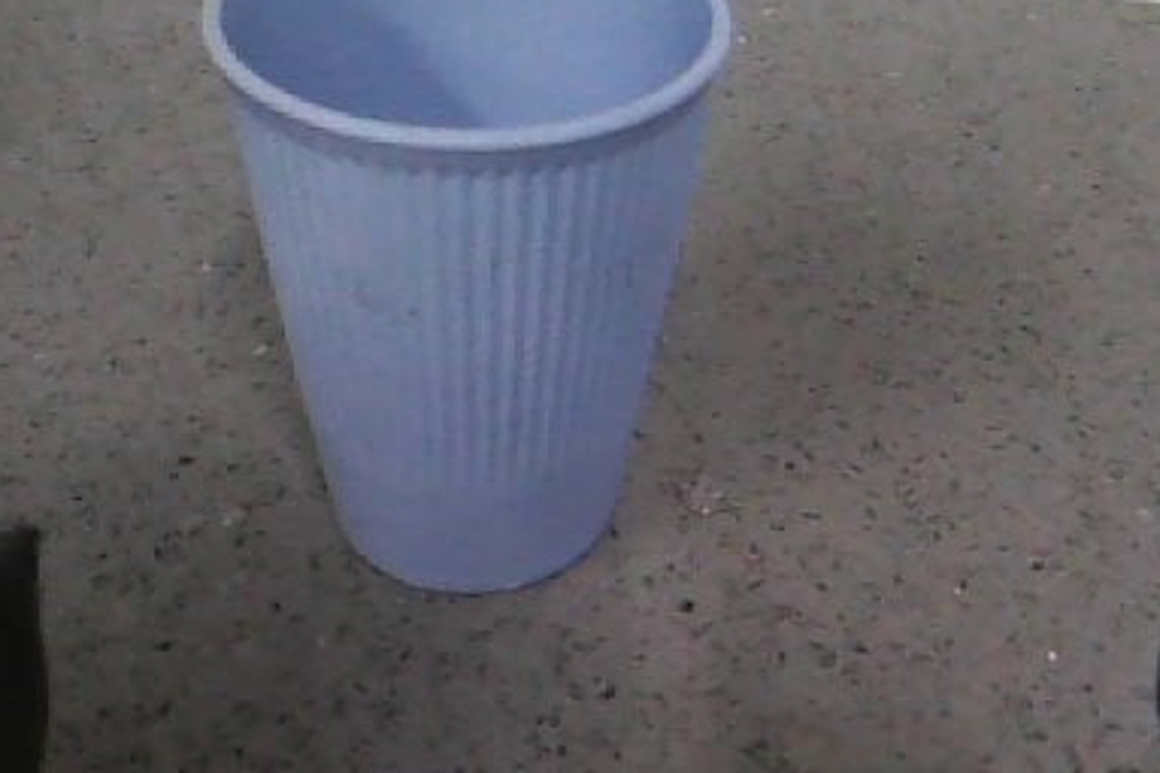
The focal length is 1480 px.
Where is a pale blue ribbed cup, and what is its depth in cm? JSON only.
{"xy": [470, 80], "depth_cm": 27.5}
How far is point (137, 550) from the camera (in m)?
0.280
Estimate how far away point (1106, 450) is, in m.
0.318
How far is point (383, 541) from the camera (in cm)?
26.9
